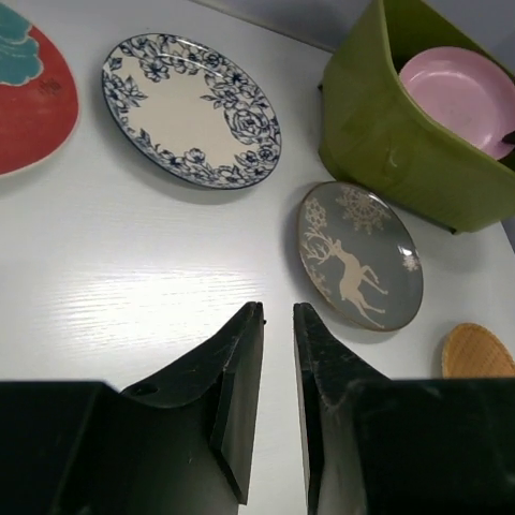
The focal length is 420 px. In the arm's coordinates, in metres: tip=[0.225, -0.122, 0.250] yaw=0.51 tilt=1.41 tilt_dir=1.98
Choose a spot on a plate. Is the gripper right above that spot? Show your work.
Plate: at (180, 101)
Going straight down, the gripper lands at: (121, 408)
Offset right in the image ≈ 0.002 m
Offset up in the image ≈ 0.342 m
Image right, in the arm's axes = (cos(yaw), sin(yaw)) = (cos(0.51), sin(0.51)) = (0.873, 0.488)
Image up, in the arm's axes = (-sin(yaw), cos(yaw)) = (-0.488, 0.873)
Move = offset right × image right + offset up × image up = 0.002 × (0.873, 0.488) + 0.342 × (-0.488, 0.873) = (-0.165, 0.300) m
Goal = tip + move = (0.225, -0.122) + (-0.165, 0.300) = (0.060, 0.178) m
Distance to move = √((-0.165)² + 0.300²) = 0.342 m
Lined up (within 0.02 m)? 0.342 ≥ 0.02, so no
